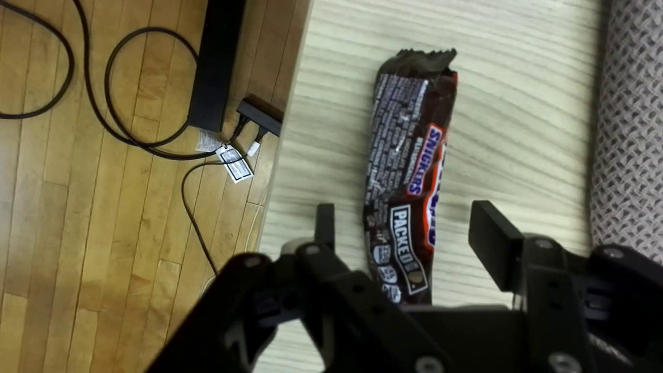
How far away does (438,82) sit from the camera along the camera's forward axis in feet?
0.430

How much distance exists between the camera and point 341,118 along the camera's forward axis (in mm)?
166

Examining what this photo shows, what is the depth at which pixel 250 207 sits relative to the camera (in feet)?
3.045

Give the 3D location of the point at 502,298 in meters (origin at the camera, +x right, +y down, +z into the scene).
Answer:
(0.084, 0.058, 0.190)

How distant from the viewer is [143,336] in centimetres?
100.2

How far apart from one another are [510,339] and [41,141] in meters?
1.062

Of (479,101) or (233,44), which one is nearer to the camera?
(479,101)

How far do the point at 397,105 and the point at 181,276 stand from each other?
96.3 centimetres

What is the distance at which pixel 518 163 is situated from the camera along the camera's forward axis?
0.571 feet

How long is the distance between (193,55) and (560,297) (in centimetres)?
88.6

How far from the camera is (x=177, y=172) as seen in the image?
900 millimetres

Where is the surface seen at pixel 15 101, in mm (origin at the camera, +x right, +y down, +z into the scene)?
(-710, -180, 840)

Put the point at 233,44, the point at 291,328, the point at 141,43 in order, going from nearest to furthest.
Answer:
the point at 291,328 < the point at 233,44 < the point at 141,43

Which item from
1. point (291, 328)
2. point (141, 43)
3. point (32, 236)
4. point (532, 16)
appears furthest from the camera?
point (32, 236)

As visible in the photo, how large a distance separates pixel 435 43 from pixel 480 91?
29 millimetres

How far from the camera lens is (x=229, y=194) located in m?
0.918

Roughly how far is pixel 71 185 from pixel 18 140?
0.145 meters

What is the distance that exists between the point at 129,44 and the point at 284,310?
90.0 cm

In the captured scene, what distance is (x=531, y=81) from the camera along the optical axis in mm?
166

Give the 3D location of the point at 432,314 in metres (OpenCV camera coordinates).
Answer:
(0.024, 0.032, 0.092)

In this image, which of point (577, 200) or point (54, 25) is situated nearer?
point (577, 200)

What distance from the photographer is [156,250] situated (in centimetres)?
94.4

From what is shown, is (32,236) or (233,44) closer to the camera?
(233,44)
